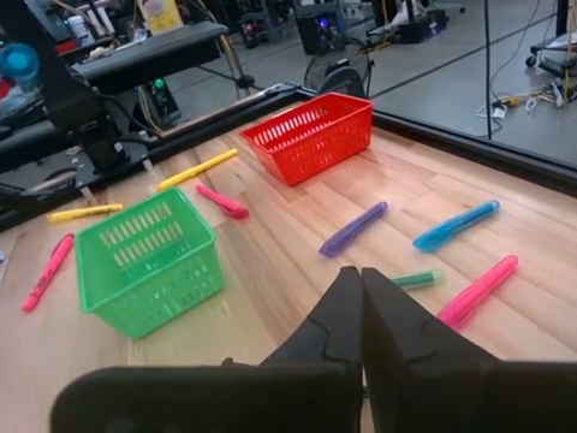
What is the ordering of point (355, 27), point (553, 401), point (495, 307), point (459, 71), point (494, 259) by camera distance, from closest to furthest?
point (553, 401)
point (495, 307)
point (494, 259)
point (459, 71)
point (355, 27)

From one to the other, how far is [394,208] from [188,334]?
223 millimetres

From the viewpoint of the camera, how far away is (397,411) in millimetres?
66

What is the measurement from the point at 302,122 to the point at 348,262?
285 millimetres

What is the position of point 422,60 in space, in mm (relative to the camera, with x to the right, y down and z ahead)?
(1353, -1570, 3802)

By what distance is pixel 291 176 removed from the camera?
47.7 cm

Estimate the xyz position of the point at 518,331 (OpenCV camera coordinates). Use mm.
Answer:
(146, 73, 233)

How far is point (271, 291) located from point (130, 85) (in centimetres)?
78.7

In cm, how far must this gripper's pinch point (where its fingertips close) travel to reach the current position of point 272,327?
20.9

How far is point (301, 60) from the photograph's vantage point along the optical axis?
5218 millimetres

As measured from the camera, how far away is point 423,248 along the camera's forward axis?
31.8cm

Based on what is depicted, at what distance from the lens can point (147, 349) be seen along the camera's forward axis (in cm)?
32.8

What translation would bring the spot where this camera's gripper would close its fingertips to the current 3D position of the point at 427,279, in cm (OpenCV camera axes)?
(8.6, 2.9, 17.9)

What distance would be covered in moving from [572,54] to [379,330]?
3.19m

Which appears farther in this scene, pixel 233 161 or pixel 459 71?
pixel 459 71

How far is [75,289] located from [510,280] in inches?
17.08

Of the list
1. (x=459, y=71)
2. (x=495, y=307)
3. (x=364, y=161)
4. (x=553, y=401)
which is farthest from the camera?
(x=459, y=71)

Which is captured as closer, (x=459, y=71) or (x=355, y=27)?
(x=459, y=71)

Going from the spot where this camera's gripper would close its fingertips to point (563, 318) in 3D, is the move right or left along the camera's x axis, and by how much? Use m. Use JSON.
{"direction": "right", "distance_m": 0.154}

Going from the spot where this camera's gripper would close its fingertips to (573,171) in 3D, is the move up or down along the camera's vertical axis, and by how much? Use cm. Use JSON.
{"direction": "up", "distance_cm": 6.0}

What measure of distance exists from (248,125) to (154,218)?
36.4 centimetres

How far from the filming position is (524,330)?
23.2cm

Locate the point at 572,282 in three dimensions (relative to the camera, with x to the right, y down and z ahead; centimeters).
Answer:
(19.5, 4.5, 24.8)

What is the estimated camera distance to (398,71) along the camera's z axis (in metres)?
3.75

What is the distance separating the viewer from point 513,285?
0.26m

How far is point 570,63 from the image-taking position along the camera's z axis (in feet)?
7.78

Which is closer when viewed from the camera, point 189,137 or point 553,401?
point 553,401
